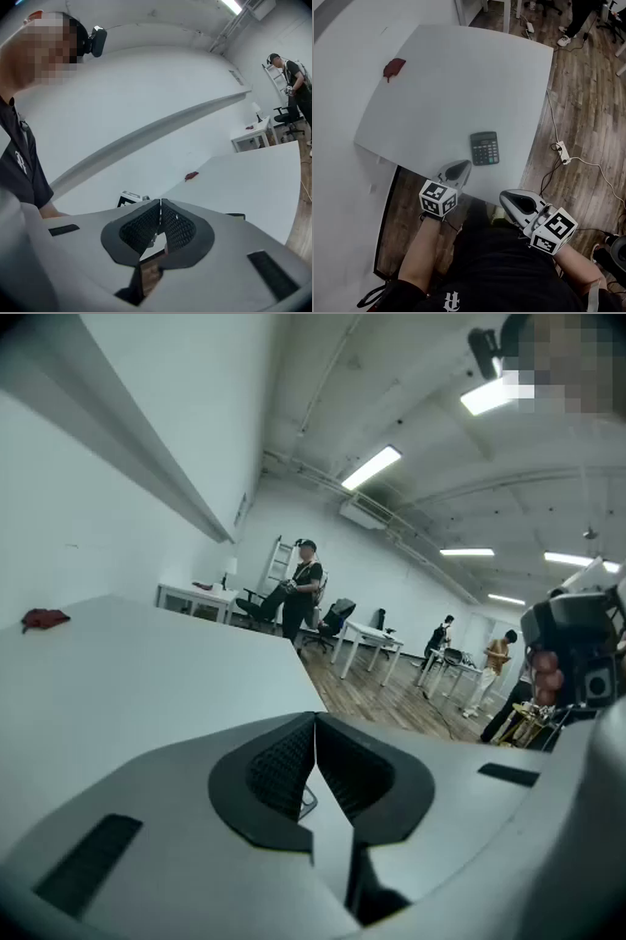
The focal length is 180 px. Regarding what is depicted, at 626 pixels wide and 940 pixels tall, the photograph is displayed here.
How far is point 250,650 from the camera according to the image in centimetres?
70.2

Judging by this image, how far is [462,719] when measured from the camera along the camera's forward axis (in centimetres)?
213.2

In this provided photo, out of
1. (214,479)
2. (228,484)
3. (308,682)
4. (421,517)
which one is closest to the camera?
(308,682)

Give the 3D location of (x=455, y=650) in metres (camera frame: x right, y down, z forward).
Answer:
(2.208, 0.370, 2.457)

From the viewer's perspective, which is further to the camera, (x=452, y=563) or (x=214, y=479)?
(x=452, y=563)

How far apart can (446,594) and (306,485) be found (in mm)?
4916

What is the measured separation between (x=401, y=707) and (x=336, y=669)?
1.033 metres

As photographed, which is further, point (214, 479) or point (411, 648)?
point (411, 648)

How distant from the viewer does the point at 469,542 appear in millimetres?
3442

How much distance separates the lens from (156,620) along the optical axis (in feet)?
2.061

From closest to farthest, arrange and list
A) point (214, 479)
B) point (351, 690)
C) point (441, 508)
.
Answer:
point (214, 479), point (351, 690), point (441, 508)

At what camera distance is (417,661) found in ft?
15.357

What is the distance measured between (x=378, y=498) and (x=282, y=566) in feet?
7.916

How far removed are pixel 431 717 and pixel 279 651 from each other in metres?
2.344

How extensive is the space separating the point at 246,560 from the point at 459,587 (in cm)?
571.1

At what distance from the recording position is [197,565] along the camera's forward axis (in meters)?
1.880

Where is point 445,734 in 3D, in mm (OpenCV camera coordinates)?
(1544, 1241, 1708)

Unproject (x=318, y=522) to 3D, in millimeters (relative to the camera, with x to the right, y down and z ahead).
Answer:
(122, -2195, 3566)

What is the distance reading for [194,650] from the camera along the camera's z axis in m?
0.547

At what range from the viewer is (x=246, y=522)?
126.17 inches

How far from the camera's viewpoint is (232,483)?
1551mm

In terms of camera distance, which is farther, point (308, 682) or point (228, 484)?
point (228, 484)

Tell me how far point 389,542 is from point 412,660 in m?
3.185
